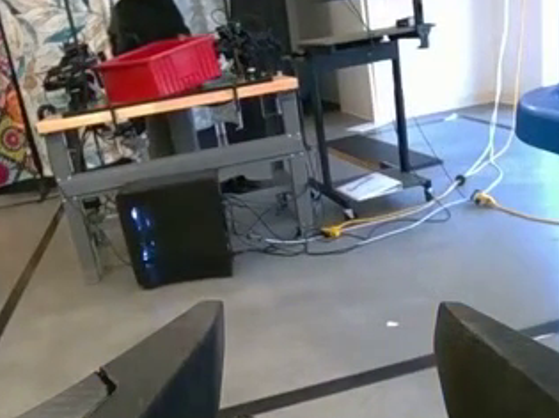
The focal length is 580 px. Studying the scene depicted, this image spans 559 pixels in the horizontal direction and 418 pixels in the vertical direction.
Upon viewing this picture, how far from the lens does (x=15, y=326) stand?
2.67 m

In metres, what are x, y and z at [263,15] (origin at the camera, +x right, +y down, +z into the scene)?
(-0.093, -1.122, 3.364)

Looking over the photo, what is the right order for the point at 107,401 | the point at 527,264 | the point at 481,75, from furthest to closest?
the point at 481,75 → the point at 527,264 → the point at 107,401

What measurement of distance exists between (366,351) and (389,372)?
151mm

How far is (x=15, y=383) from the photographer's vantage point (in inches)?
85.77

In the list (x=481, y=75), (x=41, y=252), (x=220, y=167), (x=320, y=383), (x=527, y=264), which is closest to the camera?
(x=320, y=383)

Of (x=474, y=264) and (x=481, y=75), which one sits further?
(x=481, y=75)

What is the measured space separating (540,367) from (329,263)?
2755 millimetres

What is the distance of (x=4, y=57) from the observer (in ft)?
16.72

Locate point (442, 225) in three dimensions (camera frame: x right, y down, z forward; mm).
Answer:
(863, 91, 3034)

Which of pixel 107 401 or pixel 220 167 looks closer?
pixel 107 401

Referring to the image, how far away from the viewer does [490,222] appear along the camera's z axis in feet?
9.79

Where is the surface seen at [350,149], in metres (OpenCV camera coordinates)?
(0.546, -0.455, 4.455)

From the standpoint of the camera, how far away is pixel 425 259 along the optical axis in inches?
105.71

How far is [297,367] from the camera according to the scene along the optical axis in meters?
1.99

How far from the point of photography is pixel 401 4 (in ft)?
10.91

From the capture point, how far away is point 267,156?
3126 mm

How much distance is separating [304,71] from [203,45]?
0.60 metres

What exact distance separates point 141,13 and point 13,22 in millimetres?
2197

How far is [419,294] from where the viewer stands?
93.28 inches

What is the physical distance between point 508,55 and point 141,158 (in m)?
3.86

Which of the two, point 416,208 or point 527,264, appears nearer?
point 527,264

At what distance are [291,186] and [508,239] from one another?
1.18m
